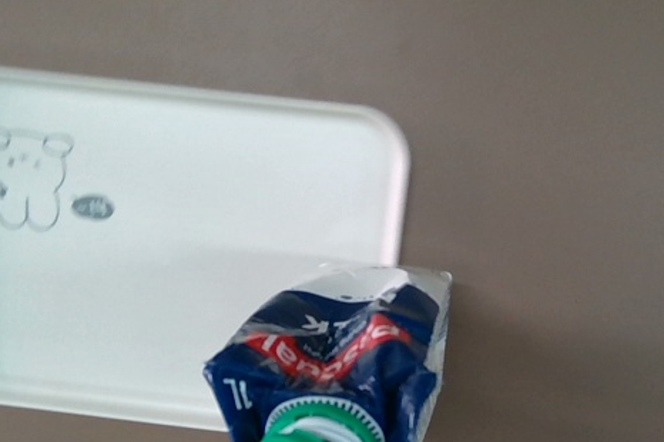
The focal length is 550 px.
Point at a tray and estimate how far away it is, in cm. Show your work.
Pixel: (193, 274)
Edge pixels: (134, 421), (171, 86)
Apparent span = sqrt((171 - 134)^2 + (421 - 86)^2) = 337 px
Real span: about 22.4 cm
Depth = focal length * real span / apparent span = 550 * 22.4 / 337 = 36.6 cm
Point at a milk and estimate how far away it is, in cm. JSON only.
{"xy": [335, 360], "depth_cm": 14.2}
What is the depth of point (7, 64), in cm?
34.2
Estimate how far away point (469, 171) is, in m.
0.35
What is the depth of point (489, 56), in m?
0.34
